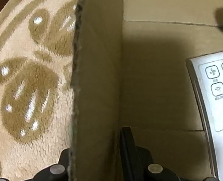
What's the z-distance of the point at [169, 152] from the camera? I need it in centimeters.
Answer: 14.7 centimeters.
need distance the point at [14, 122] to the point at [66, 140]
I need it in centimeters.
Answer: 7.2 centimeters.
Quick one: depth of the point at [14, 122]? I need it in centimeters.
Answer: 19.5 centimeters.
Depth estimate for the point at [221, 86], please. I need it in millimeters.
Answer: 138 millimeters.
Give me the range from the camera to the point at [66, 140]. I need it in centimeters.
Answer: 17.3 centimeters.
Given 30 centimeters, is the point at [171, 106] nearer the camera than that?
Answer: Yep.
